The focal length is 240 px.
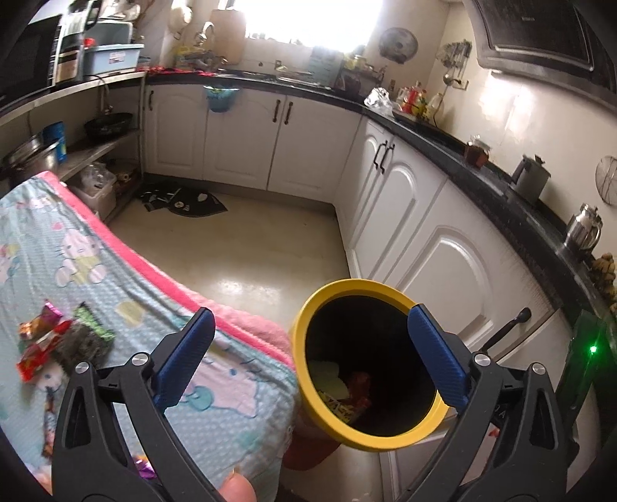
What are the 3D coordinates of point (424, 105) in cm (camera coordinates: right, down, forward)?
(74.7, -90.2, 119.9)

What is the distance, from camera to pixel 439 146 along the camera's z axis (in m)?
0.53

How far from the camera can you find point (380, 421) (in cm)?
33.6

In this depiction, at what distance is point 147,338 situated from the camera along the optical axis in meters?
0.18

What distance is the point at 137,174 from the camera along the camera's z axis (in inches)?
45.90

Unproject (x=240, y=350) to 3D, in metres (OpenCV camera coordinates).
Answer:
(-0.065, 0.099, 0.204)

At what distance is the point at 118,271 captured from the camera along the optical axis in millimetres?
221

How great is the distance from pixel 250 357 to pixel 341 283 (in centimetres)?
20.2

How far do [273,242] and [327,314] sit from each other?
35.02 inches

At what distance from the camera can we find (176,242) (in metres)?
1.04

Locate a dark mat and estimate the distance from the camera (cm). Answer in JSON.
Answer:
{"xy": [185, 201], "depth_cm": 126.3}

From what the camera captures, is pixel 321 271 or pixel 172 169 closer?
pixel 321 271

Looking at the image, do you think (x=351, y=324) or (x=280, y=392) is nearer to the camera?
(x=280, y=392)

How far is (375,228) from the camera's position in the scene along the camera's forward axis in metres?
0.87

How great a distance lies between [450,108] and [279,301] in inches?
60.82

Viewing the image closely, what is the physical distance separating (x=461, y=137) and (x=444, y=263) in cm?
109.6

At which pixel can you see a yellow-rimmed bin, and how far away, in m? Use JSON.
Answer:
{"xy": [305, 390], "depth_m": 0.219}

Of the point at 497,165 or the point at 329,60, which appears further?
the point at 329,60

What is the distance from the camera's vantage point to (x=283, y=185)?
1403mm

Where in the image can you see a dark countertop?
(498, 185)
